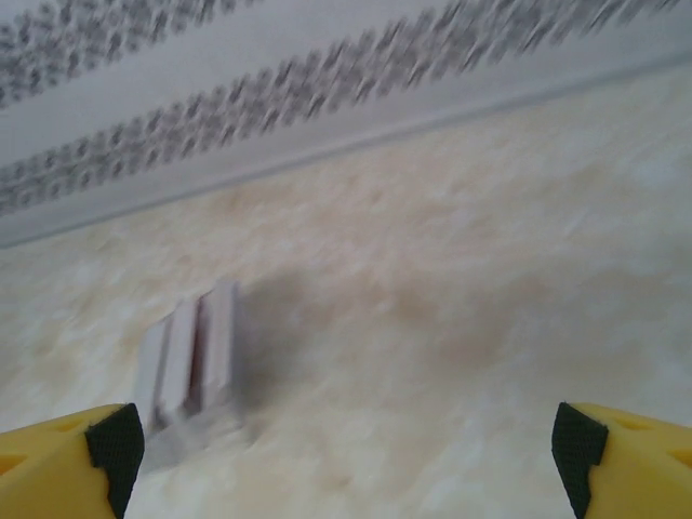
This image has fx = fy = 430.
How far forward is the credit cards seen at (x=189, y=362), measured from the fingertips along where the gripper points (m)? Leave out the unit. 0.157
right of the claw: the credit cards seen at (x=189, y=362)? no
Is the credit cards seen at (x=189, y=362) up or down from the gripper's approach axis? down
